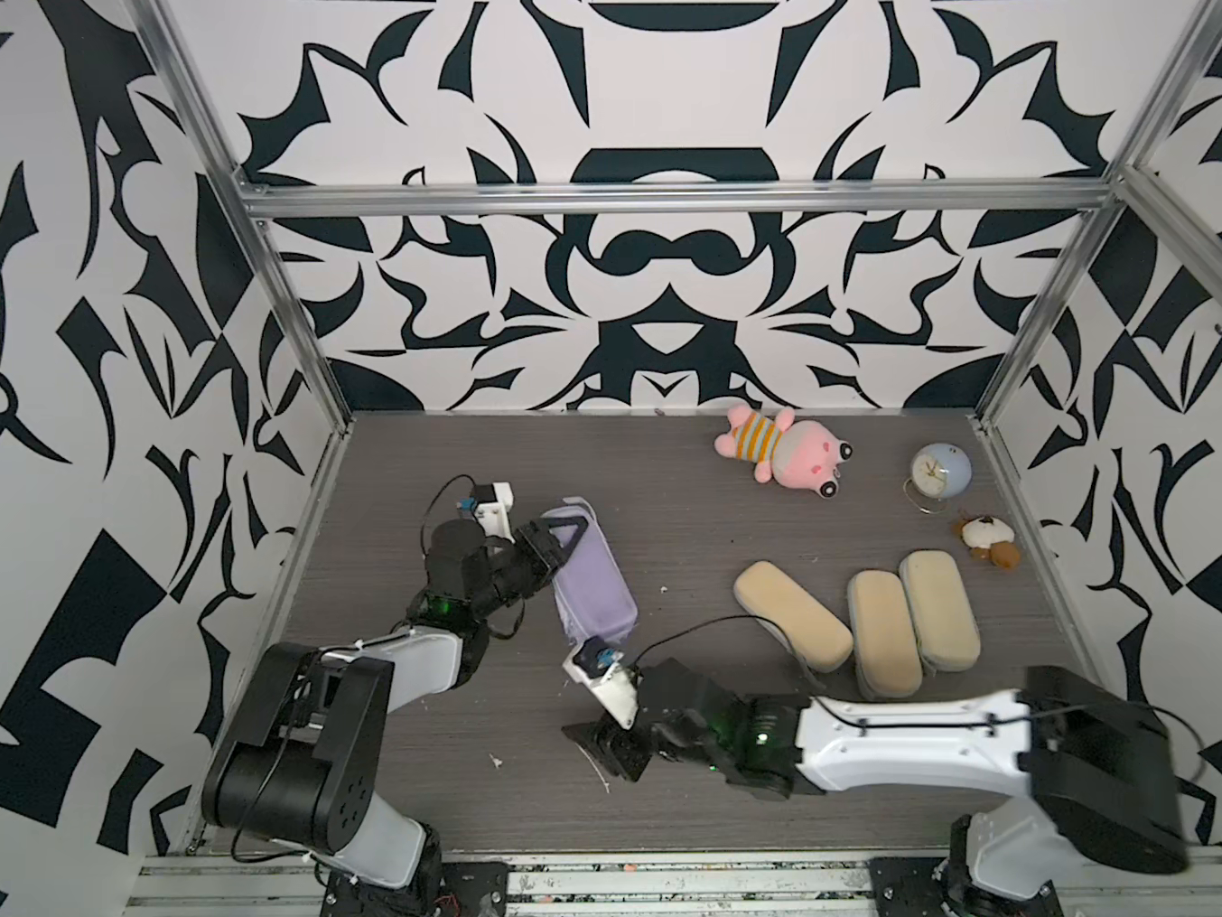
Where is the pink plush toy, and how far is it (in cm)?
(794, 453), 109.4 cm
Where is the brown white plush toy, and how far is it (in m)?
(989, 538), 1.031 m
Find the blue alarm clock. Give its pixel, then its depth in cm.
(941, 472), 105.1 cm
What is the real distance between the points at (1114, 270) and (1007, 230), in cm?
17.0
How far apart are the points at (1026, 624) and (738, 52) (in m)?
0.850
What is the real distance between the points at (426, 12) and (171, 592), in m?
0.753
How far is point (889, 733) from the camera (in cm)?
52.4
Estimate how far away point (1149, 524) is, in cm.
89.7
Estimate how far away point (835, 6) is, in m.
0.787
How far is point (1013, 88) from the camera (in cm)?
85.6
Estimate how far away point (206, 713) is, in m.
0.900
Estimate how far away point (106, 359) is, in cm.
72.9
